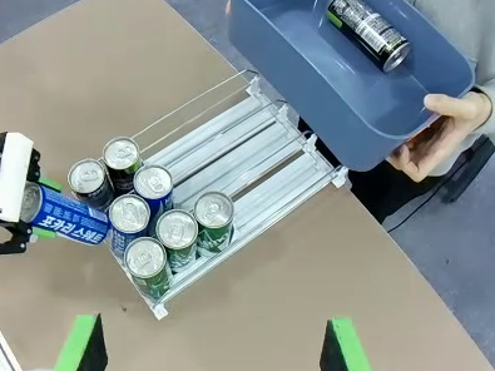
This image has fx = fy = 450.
- If x runs from the photo's left edge rightward, is the green beverage can at pixel (177, 228)'s x minus the black can at pixel (364, 25)'s x negative?
= yes
- With the green beverage can at pixel (177, 228) in the right hand and the blue bin at pixel (283, 47) in the left, each pinched across its width, which hand has the larger gap between its fingers, left arm or right arm?
= left arm
- If someone viewed this photo upside down, would the black can at pixel (364, 25) look lower than the green beverage can at pixel (177, 228) to them?
= yes
- From the camera's view, is it untrue that the green beverage can at pixel (177, 228) is not to the right of the black can at pixel (364, 25)?
= no
- Cutting away the image from the bottom up, is the green beverage can at pixel (177, 228) gone before the black can at pixel (364, 25)?
= yes
